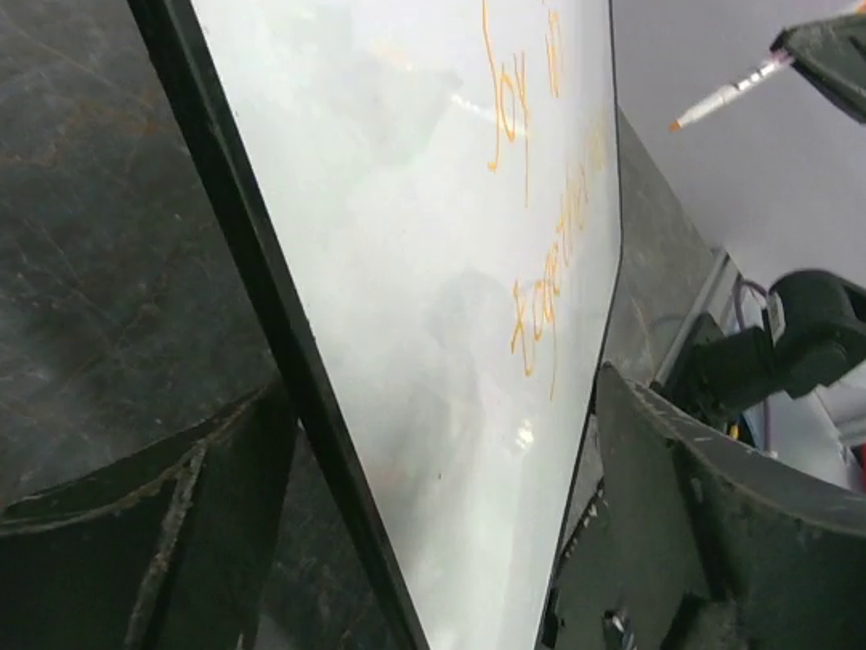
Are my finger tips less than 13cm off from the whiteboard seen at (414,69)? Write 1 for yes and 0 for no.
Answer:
1
